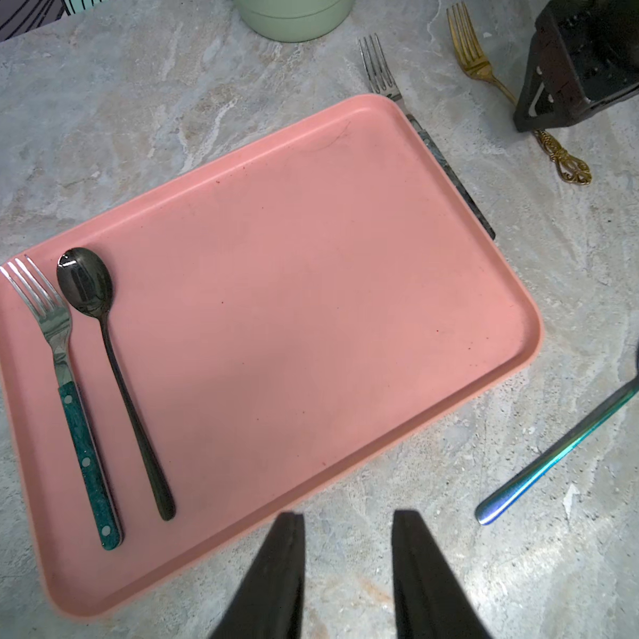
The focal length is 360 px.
**Question:** Planning a pinch grasp on the pink tray near [323, 307]: how wide is it? Use mm.
**Answer:** 274

**Question:** Please estimate the real-world length of the pink tray near [323, 307], taking its longest visible dimension. Use mm.
**Answer:** 384

**Question:** Checking: how far is the black spoon near [82, 273] from my camera right now? Use mm.
**Answer:** 282

